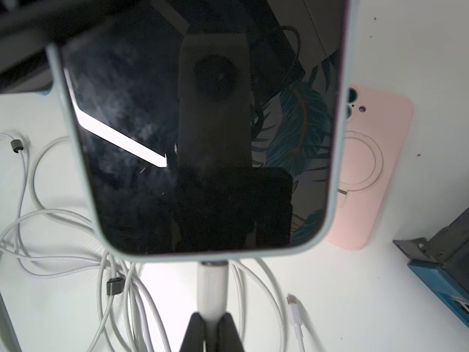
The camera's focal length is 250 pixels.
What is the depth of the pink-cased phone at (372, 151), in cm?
23.8
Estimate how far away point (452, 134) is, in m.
0.24
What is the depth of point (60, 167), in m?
0.34
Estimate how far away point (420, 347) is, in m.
0.22
